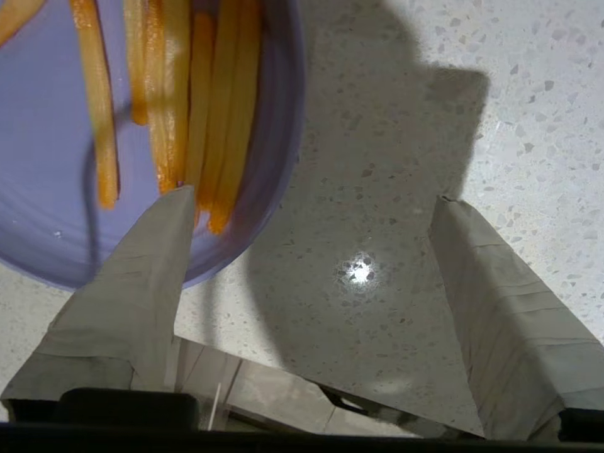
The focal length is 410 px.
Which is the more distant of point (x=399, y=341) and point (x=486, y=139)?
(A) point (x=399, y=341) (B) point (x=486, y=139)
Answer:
(A) point (x=399, y=341)
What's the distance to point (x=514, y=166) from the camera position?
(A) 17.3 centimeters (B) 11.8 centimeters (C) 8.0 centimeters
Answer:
(A) 17.3 centimeters
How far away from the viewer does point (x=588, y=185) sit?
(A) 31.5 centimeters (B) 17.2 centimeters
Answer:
(B) 17.2 centimeters
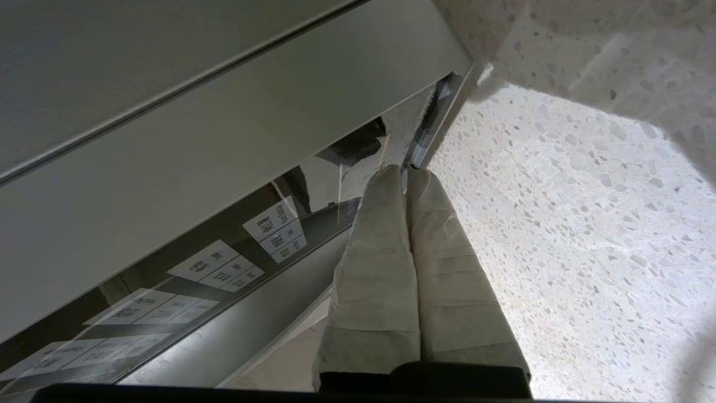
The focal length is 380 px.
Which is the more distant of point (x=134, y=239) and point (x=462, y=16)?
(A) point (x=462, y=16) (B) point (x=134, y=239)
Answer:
(A) point (x=462, y=16)
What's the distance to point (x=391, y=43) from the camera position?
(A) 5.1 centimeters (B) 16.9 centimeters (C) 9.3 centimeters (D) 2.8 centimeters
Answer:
(C) 9.3 centimeters
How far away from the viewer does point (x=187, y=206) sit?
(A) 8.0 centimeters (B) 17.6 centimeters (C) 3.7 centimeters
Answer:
(A) 8.0 centimeters
